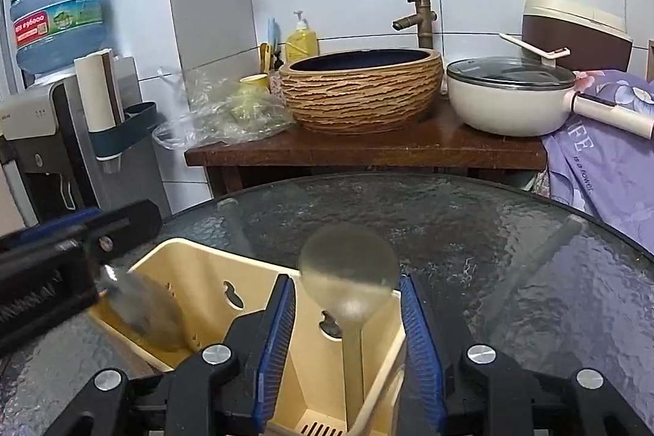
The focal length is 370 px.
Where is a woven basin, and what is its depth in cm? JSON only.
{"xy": [344, 92], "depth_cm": 71.3}
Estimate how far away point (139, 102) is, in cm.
86.5
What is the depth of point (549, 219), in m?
0.440
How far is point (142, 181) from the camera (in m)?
0.902
